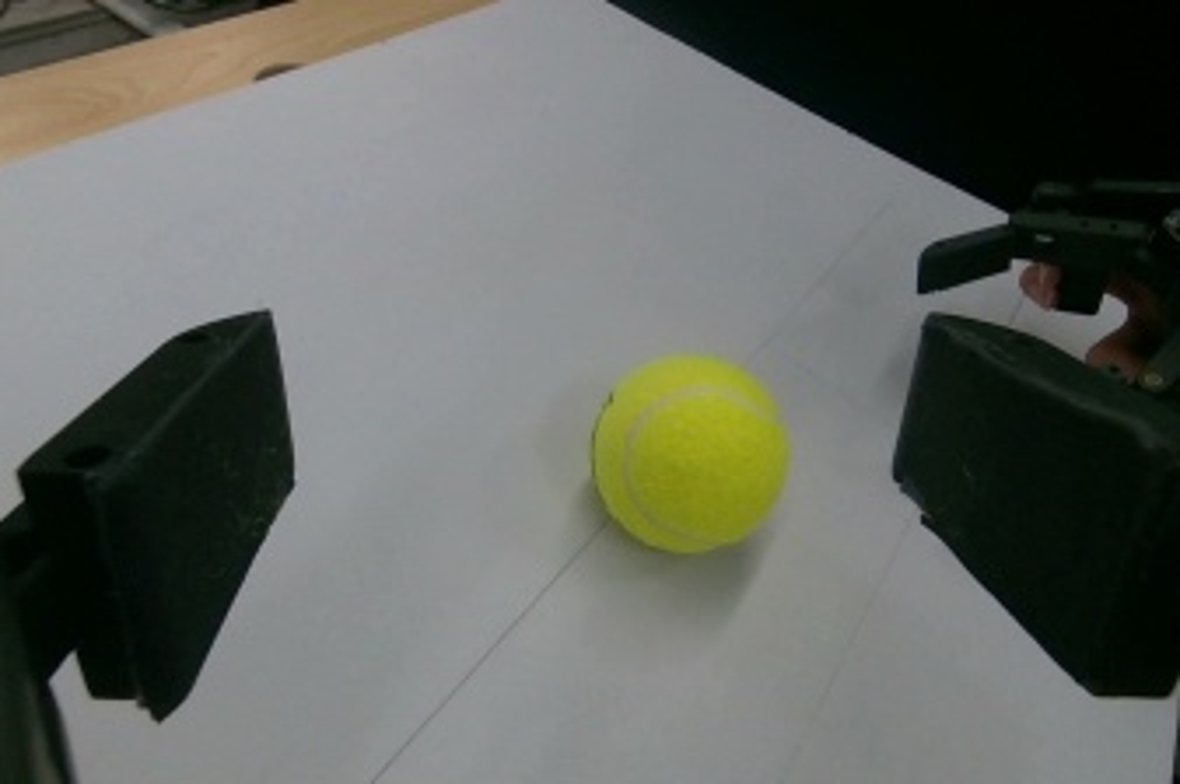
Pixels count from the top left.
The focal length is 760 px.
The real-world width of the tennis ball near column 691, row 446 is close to 62 mm.
